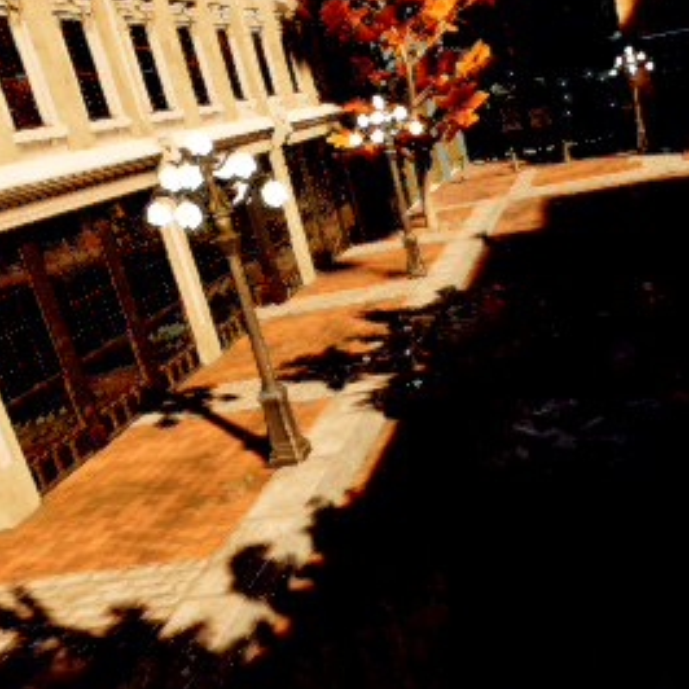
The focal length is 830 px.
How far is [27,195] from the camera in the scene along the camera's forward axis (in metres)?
10.9

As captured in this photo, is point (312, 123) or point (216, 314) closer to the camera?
point (216, 314)

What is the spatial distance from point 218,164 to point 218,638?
15.7 ft

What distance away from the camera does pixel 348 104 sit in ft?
73.4

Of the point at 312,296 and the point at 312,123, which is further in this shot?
the point at 312,123

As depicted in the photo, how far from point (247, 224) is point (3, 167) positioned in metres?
7.11

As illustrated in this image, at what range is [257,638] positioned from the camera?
686cm

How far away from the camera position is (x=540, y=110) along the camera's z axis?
1604 inches

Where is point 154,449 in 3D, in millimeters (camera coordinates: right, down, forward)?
(-2278, 1315, 11490)

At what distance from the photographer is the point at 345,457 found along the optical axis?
9471mm

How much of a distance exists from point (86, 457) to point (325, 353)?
3781 millimetres

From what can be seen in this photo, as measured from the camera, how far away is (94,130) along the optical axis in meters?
12.8

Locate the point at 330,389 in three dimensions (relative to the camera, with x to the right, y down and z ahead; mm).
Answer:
(-91, 608, 11853)

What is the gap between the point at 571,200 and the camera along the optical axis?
2278 cm

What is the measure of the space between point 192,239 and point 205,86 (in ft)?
11.1

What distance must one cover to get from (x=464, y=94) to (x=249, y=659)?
1746 cm

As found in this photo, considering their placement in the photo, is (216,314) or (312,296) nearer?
(216,314)

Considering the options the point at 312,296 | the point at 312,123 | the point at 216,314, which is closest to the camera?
the point at 216,314

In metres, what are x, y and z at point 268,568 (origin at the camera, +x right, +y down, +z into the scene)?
(-0.58, 1.94, 7.64)

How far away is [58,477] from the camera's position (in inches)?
441

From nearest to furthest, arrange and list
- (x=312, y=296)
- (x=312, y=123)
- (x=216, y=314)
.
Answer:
1. (x=216, y=314)
2. (x=312, y=296)
3. (x=312, y=123)

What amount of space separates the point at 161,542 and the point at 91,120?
684 centimetres

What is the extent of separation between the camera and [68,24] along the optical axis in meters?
12.8
